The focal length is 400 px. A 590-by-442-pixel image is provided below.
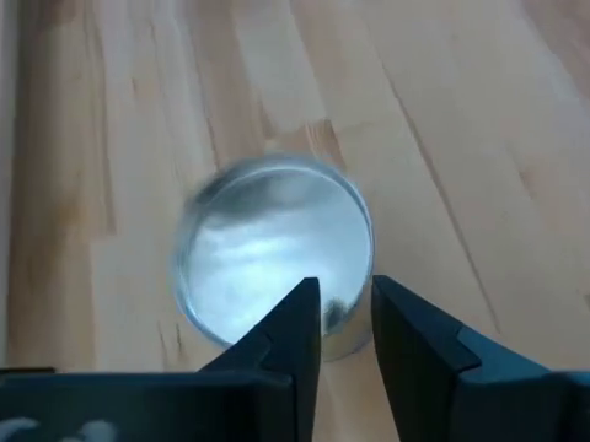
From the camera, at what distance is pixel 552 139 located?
0.215 metres

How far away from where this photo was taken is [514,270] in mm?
196

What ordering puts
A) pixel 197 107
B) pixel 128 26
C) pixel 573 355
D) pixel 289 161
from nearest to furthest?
1. pixel 289 161
2. pixel 573 355
3. pixel 197 107
4. pixel 128 26

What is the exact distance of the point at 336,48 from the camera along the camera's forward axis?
274mm

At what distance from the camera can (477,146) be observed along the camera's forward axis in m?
0.224

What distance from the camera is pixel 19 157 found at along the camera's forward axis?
0.312 metres

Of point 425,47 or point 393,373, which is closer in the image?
point 393,373

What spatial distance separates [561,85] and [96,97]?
32.2 centimetres

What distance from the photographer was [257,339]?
7.0cm

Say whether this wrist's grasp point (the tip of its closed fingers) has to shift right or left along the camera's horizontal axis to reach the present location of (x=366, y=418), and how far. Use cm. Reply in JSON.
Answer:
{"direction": "right", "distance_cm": 2.1}

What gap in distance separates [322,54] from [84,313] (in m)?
0.230

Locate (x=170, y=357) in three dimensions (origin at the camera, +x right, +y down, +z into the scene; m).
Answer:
(-0.070, 0.077, 0.225)

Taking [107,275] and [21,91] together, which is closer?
[107,275]

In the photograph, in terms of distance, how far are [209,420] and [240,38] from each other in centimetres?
30.7

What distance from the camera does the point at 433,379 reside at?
0.064 m

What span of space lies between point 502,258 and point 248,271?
141 millimetres

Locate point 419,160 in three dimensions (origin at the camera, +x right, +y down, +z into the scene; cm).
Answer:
(7.3, -3.5, 23.0)

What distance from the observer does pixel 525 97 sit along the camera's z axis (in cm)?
22.7

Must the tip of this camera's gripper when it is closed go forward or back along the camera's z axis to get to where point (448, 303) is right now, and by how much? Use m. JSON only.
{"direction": "forward", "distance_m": 0.090}

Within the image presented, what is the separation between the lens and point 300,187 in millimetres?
132

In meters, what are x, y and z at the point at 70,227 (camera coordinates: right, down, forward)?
(-0.153, 0.005, 0.276)

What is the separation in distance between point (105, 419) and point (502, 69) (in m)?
0.271

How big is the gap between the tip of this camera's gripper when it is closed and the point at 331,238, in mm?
21

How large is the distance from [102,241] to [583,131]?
29.6 cm

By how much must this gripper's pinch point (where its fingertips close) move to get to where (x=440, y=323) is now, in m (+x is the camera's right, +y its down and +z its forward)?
(0.014, -0.001, -0.034)

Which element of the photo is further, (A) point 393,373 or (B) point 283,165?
(B) point 283,165

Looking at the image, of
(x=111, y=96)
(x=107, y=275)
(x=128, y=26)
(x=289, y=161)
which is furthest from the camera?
(x=128, y=26)
